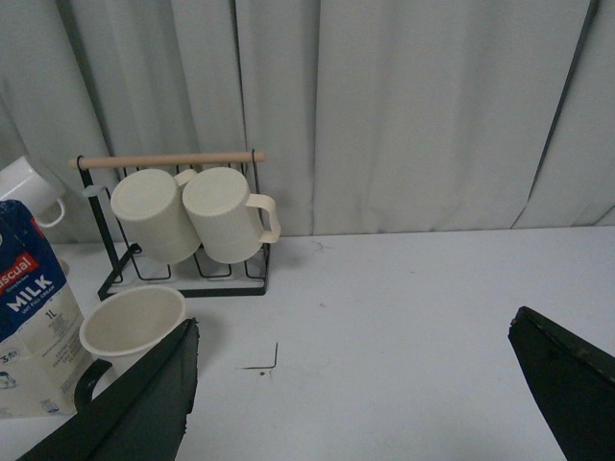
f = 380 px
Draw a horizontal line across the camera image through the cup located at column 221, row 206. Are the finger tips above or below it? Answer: below
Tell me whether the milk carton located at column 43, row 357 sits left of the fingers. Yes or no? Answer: yes
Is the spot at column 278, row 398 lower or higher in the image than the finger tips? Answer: lower
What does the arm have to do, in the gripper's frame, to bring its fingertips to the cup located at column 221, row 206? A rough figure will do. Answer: 10 centimeters to the left, 11 centimeters down and 30 centimeters forward
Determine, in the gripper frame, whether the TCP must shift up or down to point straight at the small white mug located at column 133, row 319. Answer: down
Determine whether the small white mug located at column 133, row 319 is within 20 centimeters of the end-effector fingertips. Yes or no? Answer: no
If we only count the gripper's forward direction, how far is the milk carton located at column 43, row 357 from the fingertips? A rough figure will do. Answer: 15 centimeters
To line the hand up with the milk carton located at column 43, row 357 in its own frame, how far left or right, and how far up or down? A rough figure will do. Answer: 23 centimeters to the left and 18 centimeters down
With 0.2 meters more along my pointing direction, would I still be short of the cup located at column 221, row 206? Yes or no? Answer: yes
